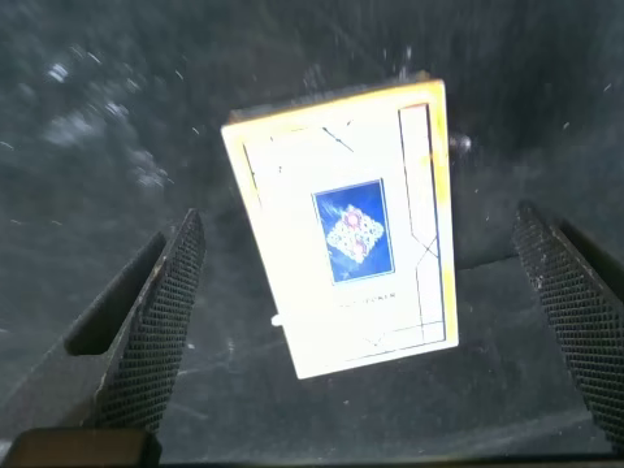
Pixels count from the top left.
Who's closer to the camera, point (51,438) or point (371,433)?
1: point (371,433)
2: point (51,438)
2
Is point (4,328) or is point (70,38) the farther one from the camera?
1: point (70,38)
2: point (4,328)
2
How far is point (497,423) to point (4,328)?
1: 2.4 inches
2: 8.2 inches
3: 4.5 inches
2
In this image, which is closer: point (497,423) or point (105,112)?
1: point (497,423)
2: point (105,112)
2
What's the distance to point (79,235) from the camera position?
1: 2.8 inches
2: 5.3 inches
2
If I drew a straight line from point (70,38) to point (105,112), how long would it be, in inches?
0.8 inches
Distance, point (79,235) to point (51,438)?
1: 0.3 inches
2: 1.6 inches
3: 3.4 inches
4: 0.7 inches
3
